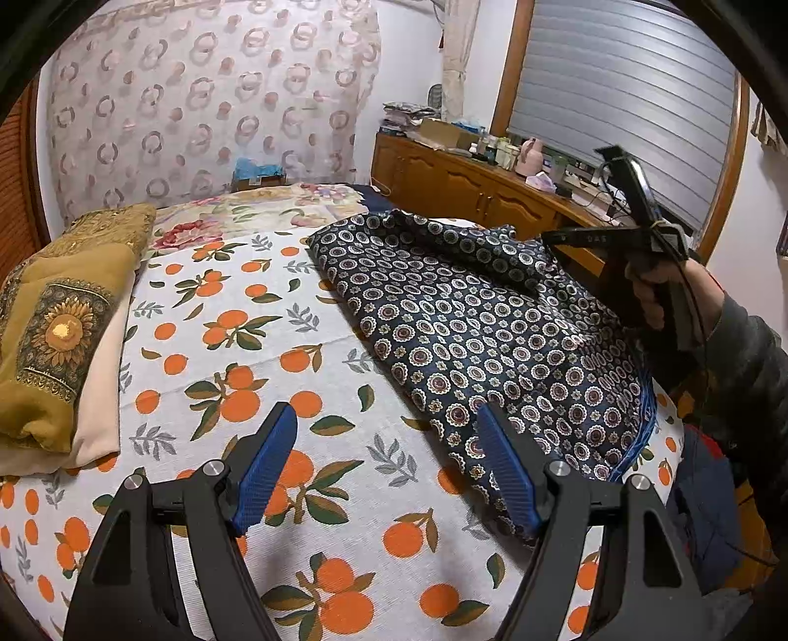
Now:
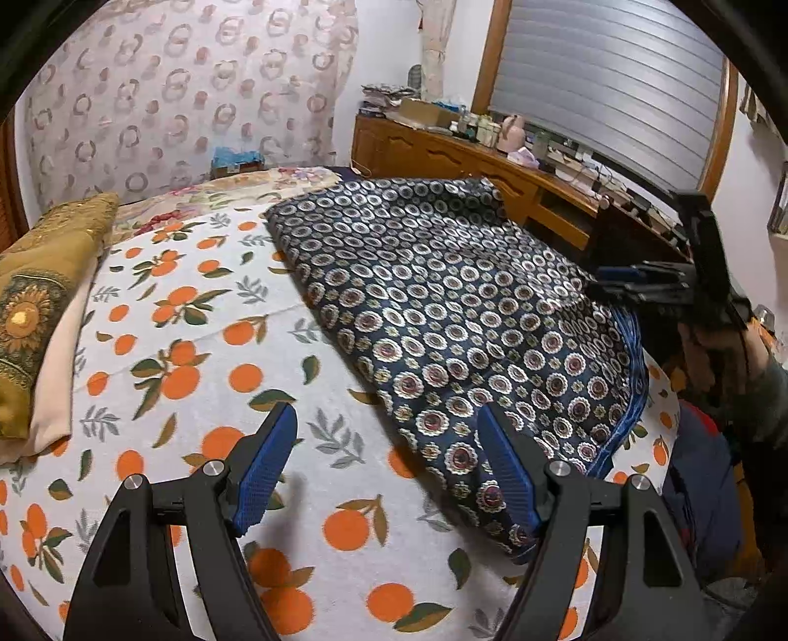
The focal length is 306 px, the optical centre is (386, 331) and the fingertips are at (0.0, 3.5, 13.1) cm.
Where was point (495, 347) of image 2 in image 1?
[525, 380]
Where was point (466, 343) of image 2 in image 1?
[501, 376]
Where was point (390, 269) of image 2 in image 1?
[433, 304]
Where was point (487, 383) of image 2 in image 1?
[519, 412]
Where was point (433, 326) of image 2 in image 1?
[473, 360]
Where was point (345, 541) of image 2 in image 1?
[402, 549]
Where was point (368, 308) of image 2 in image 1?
[419, 344]
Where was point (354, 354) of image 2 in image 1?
[407, 386]
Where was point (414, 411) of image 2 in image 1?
[463, 438]
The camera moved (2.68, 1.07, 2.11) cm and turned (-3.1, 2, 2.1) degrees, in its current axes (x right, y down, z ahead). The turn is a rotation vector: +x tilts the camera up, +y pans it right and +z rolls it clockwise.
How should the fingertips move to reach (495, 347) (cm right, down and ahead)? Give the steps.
Same point in image 1: (525, 380)
Lens distortion: too large to triangulate
Estimated depth ≈ 19.7 cm
Right of the camera ≈ 7.4 cm
Down from the camera ≈ 1.1 cm
From the fingertips = (right, down, depth) − fingertips = (7.4, 1.1, 19.7) − (0.0, 3.5, 13.1) = (7.4, -2.4, 6.6) cm
If I closed now, would that point be between the fingertips? no
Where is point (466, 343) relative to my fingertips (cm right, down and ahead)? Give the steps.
Same point in image 1: (501, 376)
Lens distortion: too large to triangulate
Estimated depth ≈ 19.3 cm
Right of the camera ≈ 5.2 cm
Down from the camera ≈ 0.8 cm
From the fingertips = (right, down, depth) − fingertips = (5.2, 0.8, 19.3) − (0.0, 3.5, 13.1) = (5.2, -2.7, 6.2) cm
If I closed now, would that point be between the fingertips? no
